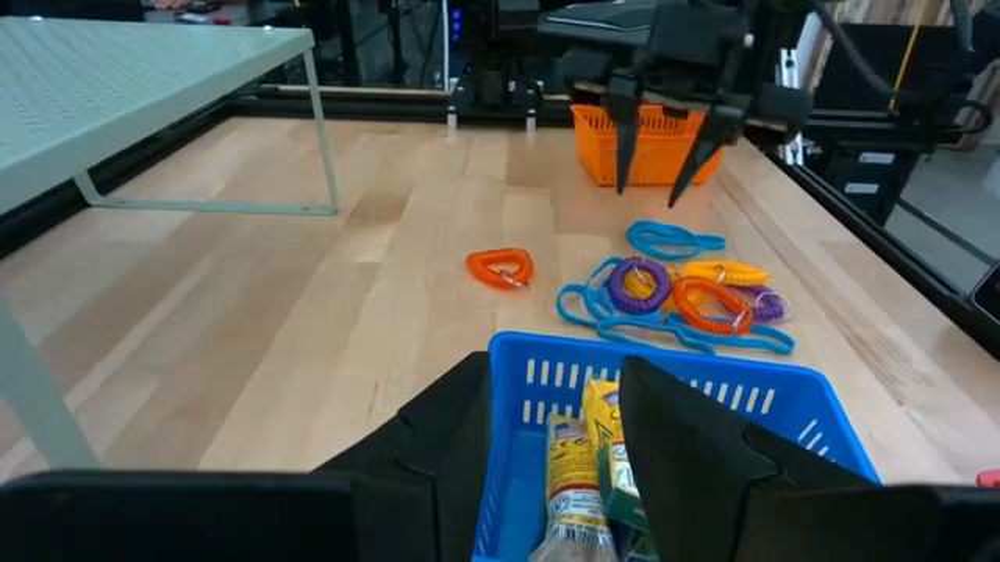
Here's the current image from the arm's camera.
### With 12 o'clock as straight ahead, which is closer to the direction of the orange coil at column 689, row 283 for a viewer in front of the camera looking back at it: 9 o'clock or 3 o'clock?
(A) 3 o'clock (B) 9 o'clock
(B) 9 o'clock

### Suppose someone nudged the purple coil at column 633, row 305 closer to the gripper. In the camera's view, would it shift right or left?
(A) right (B) left
(B) left

